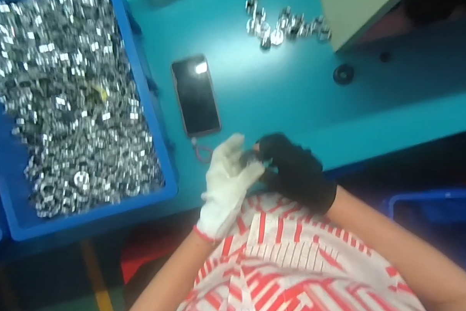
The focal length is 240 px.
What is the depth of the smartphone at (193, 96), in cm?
52.6
